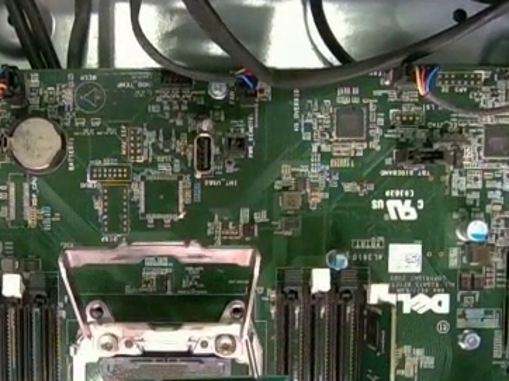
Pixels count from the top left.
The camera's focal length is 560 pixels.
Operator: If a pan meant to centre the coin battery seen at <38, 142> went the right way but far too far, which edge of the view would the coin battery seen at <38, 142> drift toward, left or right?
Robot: right
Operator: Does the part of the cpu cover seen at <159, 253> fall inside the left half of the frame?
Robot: yes
